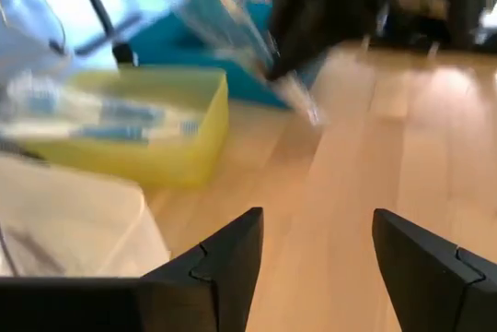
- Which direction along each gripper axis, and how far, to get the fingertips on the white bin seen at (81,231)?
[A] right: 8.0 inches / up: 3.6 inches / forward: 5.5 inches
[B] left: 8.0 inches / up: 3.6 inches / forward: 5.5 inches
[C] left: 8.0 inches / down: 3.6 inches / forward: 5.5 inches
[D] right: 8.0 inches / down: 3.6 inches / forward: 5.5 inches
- C
